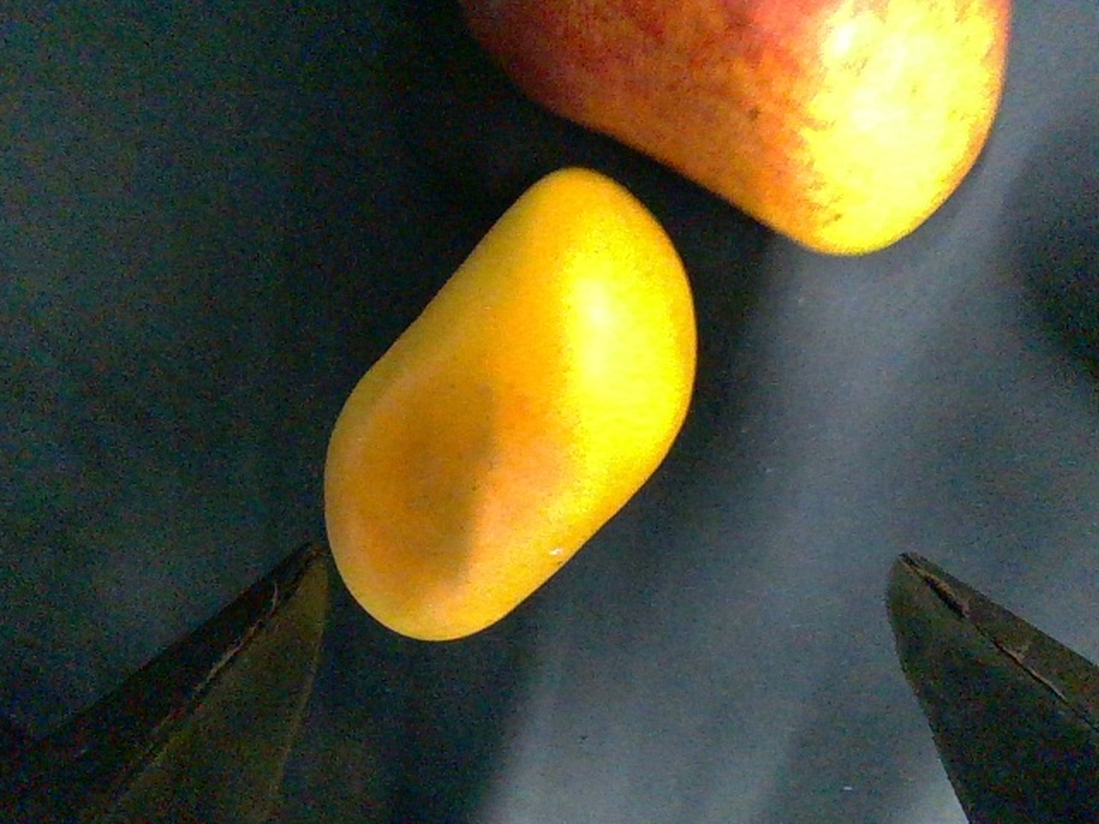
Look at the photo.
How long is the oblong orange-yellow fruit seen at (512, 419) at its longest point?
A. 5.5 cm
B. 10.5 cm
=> B
